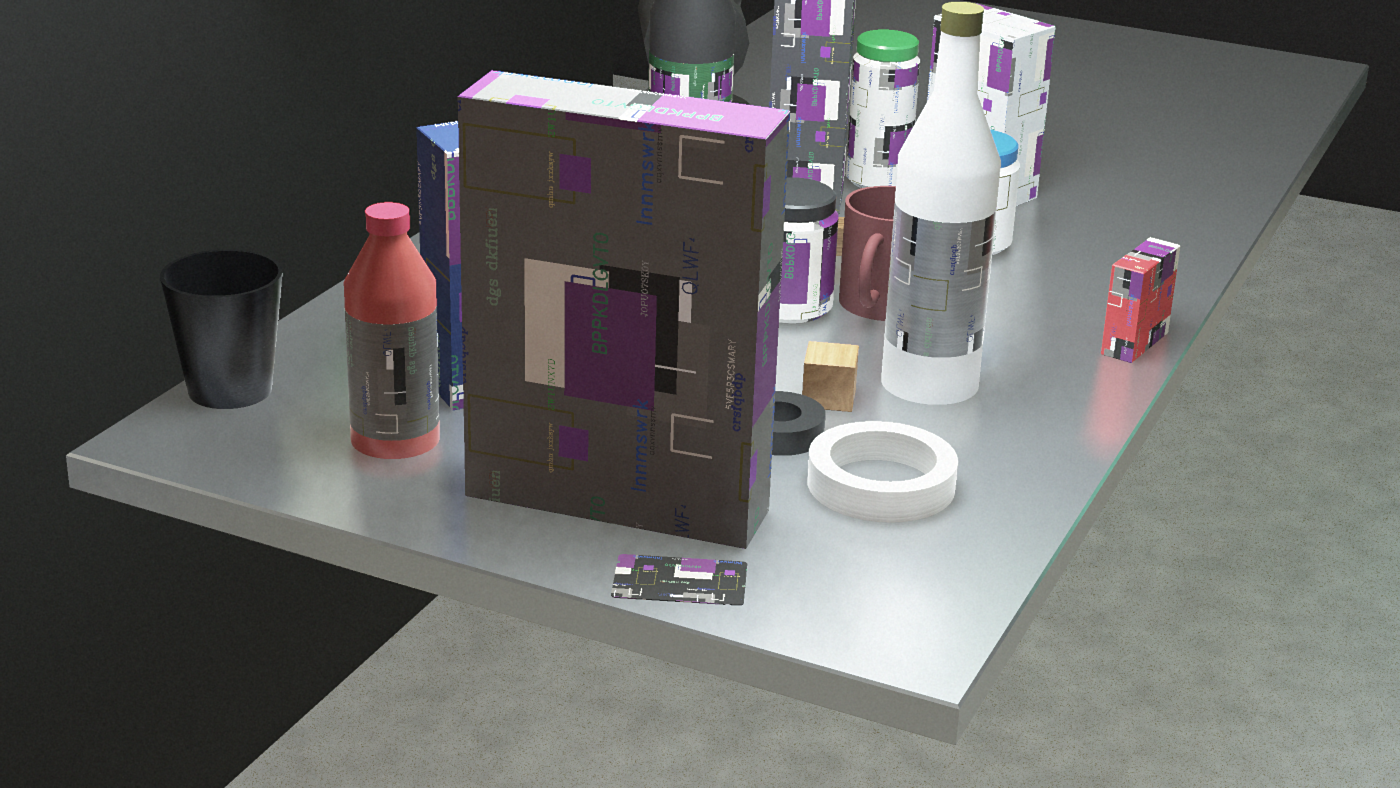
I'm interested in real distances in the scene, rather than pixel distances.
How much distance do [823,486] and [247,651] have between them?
1.072 m

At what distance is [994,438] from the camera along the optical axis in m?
1.615

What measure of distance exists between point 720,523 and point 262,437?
359mm

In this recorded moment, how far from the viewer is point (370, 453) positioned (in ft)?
5.111

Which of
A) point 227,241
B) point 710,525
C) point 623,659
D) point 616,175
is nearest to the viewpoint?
point 616,175

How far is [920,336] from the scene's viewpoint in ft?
5.377

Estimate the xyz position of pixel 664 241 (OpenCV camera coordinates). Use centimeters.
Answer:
(-2.3, -9.7, 137.9)

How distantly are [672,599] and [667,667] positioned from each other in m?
1.259

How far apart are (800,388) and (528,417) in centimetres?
28.8

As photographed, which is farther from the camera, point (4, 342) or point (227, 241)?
point (227, 241)

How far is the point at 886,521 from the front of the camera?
1.498 metres

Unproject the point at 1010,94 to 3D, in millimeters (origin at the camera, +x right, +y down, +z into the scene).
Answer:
(281, -271, 1966)

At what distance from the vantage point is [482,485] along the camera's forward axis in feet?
4.931

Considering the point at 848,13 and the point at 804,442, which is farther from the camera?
the point at 848,13

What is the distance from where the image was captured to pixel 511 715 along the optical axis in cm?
254.2

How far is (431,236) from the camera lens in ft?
5.233

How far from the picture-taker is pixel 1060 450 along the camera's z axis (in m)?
1.601
